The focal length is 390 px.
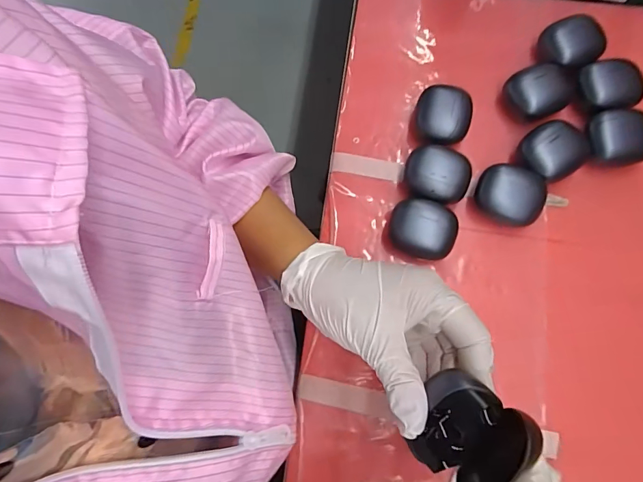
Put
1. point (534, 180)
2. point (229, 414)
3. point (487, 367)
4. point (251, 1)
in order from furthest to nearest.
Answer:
point (251, 1)
point (534, 180)
point (229, 414)
point (487, 367)

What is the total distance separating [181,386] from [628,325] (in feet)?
1.170

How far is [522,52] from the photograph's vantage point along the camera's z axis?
419 millimetres

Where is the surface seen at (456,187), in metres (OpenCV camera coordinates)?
(0.118, -0.047, 0.345)

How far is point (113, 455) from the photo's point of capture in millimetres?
205

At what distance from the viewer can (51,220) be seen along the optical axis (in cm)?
12.2

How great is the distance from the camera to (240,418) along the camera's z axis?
0.782ft

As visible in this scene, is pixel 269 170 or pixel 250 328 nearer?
pixel 250 328

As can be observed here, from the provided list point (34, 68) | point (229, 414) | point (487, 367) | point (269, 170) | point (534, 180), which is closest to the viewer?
point (34, 68)

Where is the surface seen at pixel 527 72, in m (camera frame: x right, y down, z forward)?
(0.190, -0.156, 0.365)

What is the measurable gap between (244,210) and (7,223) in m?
0.168

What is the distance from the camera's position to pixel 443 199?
0.345 m

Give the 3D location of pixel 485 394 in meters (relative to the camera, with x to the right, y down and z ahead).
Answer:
(0.083, 0.078, 0.200)

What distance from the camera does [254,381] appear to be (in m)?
0.245

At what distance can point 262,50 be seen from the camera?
1938 mm

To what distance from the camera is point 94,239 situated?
0.171 metres

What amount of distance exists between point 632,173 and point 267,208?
32.6 centimetres

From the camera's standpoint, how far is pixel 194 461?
21.1 cm

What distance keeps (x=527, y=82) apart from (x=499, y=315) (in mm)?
213

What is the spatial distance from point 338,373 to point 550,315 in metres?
0.190

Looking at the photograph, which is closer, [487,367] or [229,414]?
[487,367]

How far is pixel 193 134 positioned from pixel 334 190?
0.135m

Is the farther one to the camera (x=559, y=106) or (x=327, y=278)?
(x=559, y=106)
